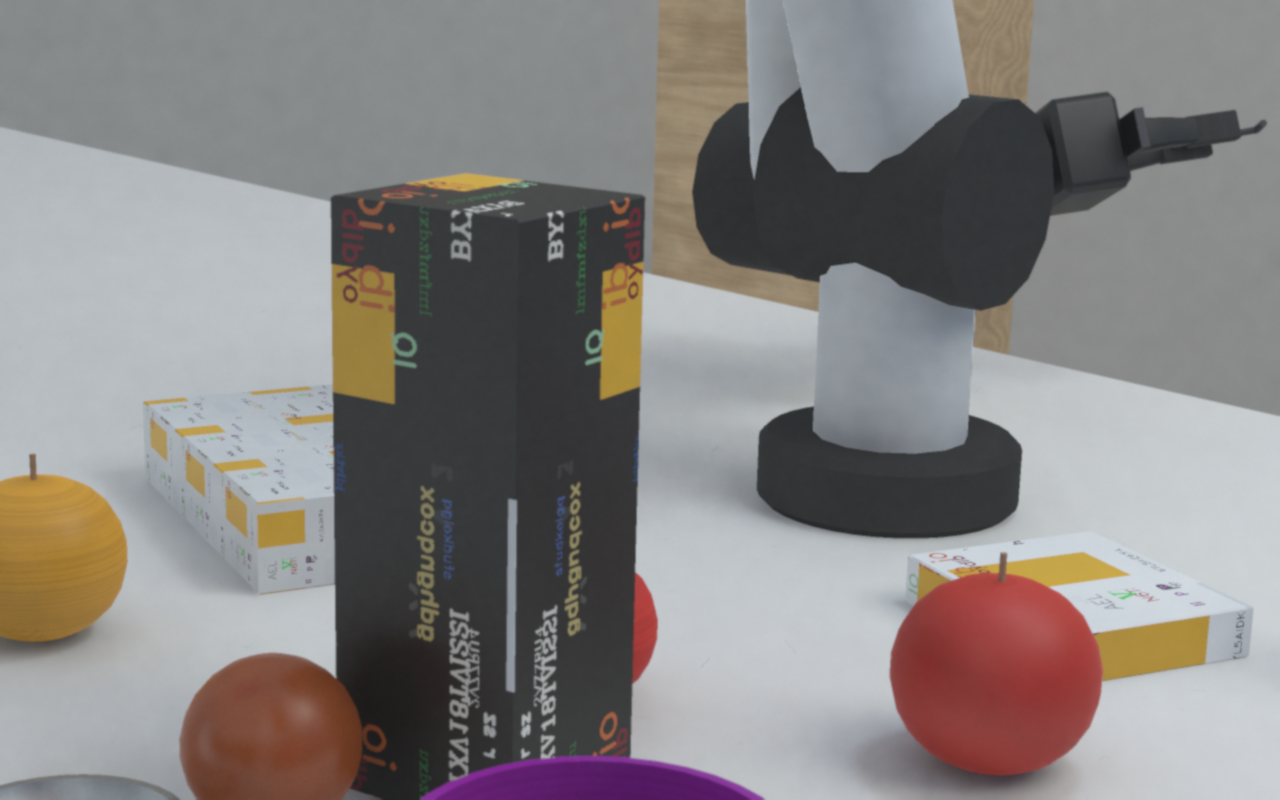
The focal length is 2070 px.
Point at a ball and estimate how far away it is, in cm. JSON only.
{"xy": [271, 732], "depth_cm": 62.5}
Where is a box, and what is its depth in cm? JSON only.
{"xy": [485, 472], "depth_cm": 62.9}
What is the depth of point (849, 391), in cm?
98.3
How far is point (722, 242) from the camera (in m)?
1.200
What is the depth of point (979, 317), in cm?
238.5
